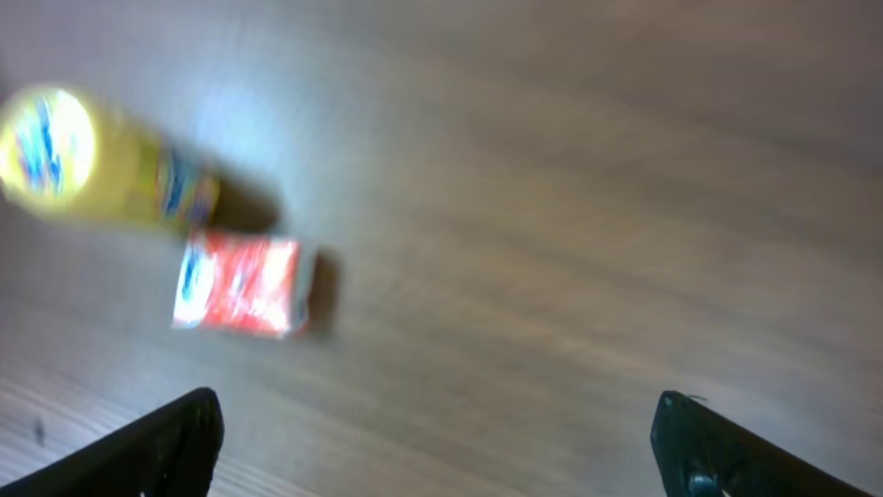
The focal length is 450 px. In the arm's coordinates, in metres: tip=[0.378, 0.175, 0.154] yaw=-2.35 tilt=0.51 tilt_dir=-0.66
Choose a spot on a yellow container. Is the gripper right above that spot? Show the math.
Yellow container: pixel (90, 167)
Going straight down, the gripper lands at: (457, 329)
Error right in the picture ≈ -0.156 m
Error up in the picture ≈ 0.075 m
Picture right, in the arm's axes = (cos(yaw), sin(yaw)) = (cos(-2.35), sin(-2.35)) = (-0.703, -0.711)
Picture up, in the arm's axes = (-sin(yaw), cos(yaw)) = (0.711, -0.703)
Move = error right × picture right + error up × picture up = -0.156 × (-0.703, -0.711) + 0.075 × (0.711, -0.703) = (0.163, 0.058) m
Goal = tip + move = (0.378, 0.175) + (0.163, 0.058) = (0.541, 0.233) m
Length of the move = √(0.163² + 0.058²) = 0.173 m
Lined up (within 0.02 m)? 0.173 ≥ 0.02, so no
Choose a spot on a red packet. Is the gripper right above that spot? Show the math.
Red packet: pixel (246, 274)
Going straight down, the gripper lands at: (457, 329)
Error right in the picture ≈ -0.114 m
Error up in the picture ≈ 0.031 m
Picture right, in the arm's axes = (cos(yaw), sin(yaw)) = (cos(-2.35), sin(-2.35)) = (-0.703, -0.711)
Picture up, in the arm's axes = (-sin(yaw), cos(yaw)) = (0.711, -0.703)
Move = error right × picture right + error up × picture up = -0.114 × (-0.703, -0.711) + 0.031 × (0.711, -0.703) = (0.102, 0.059) m
Goal = tip + move = (0.378, 0.175) + (0.102, 0.059) = (0.480, 0.234) m
Length of the move = √(0.102² + 0.059²) = 0.118 m
Lined up (within 0.02 m)? 0.118 ≥ 0.02, so no
